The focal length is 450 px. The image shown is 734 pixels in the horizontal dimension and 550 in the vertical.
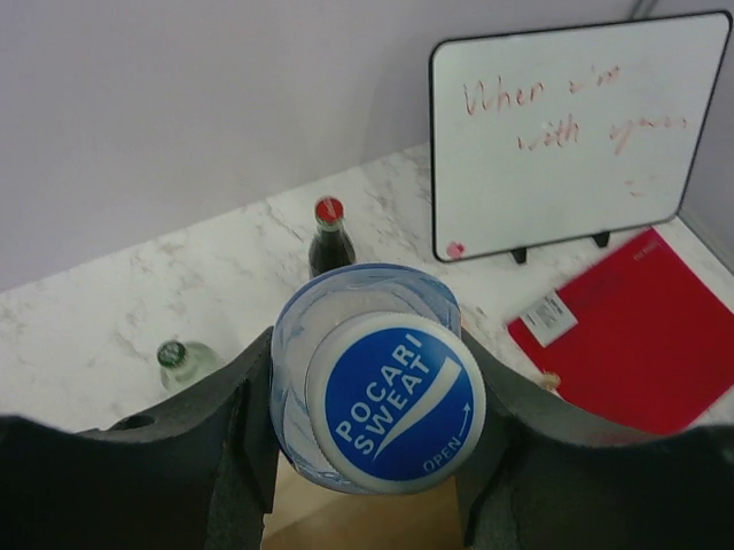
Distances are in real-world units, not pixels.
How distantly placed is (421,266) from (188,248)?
355 mm

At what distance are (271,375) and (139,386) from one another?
22.38 inches

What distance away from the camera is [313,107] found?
2.032ft

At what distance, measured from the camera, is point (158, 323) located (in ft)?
2.05

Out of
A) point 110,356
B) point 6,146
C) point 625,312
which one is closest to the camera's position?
point 6,146

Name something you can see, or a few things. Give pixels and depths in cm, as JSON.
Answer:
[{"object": "Pocari Sweat bottle", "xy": [396, 403], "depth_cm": 7.4}]

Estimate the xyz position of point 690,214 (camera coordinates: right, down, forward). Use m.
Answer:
(0.545, -0.106, 0.764)

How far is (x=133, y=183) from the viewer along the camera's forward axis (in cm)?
58.5

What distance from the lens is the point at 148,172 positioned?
0.58 metres

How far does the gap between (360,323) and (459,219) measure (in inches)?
22.64

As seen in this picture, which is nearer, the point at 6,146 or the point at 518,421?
the point at 518,421

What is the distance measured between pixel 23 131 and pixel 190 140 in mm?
172

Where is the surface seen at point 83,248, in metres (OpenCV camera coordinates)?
(-0.416, -0.041, 0.638)

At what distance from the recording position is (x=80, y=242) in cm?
62.7

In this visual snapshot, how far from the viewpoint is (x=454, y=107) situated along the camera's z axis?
55.5 centimetres

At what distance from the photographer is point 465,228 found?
64.5 cm

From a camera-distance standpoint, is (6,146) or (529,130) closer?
(6,146)

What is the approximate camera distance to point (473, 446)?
0.261ft
